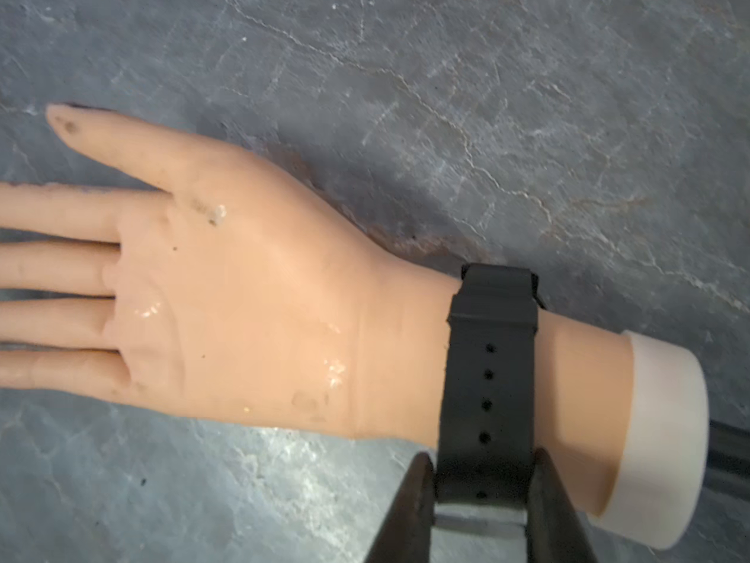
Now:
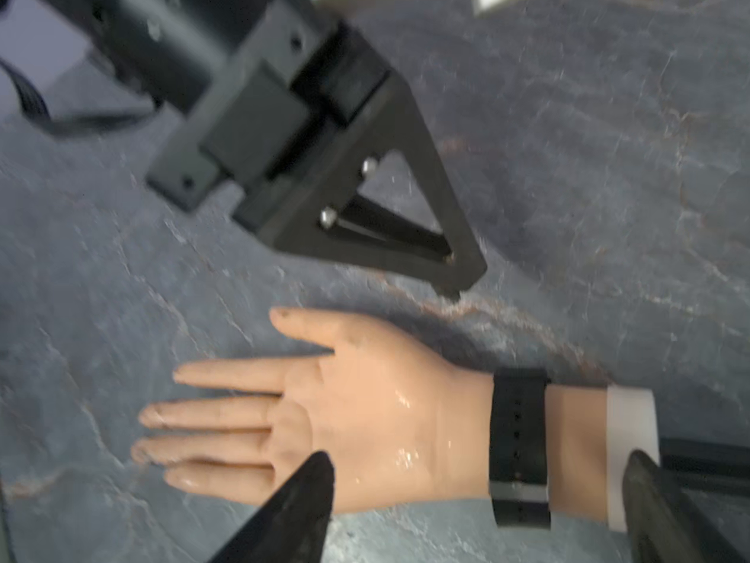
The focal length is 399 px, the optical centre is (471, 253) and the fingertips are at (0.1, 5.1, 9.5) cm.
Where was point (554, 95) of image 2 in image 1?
out of view
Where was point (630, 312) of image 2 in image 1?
[660, 293]
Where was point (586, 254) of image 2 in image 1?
[616, 199]
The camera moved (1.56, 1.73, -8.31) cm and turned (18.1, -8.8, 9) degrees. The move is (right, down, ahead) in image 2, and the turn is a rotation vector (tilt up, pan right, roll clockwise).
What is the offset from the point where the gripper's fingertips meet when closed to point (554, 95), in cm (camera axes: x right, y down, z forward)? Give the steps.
Match in image 1: out of view, so can't triangulate
Depth ~ 28.3 cm
Right of the camera ~ 5.8 cm
Down from the camera ~ -10.4 cm
Offset = (right, down, depth) - fingertips = (5.8, -10.4, 28.3) - (0.1, 5.1, 9.5) = (5.7, -15.5, 18.8) cm
Between the fingers? no
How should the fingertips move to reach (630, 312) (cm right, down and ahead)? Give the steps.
Match in image 1: (660, 293)
Lens distortion: small
With the camera's turn undone = (660, 293) rotated by (-18.1, 8.8, -9) degrees = (777, 397)
Parallax in x = 777 - 630 = 147 px
Pixels from centre = 777 - 471 = 306 px
Depth = (focal length * move right - pixels from centre * move ahead) / parallax = (399 * 1.56 - 306 * (-8.31)) / 147 = (622.44 - (-2542.86)) / 147 = 3165.3 / 147 = 21.5 cm
Right of the camera ~ 8.6 cm
Down from the camera ~ 3.0 cm
Offset = (right, down, depth) - fingertips = (8.6, 3.0, 21.5) - (0.1, 5.1, 9.5) = (8.5, -2.1, 12.0) cm
Between the fingers? no
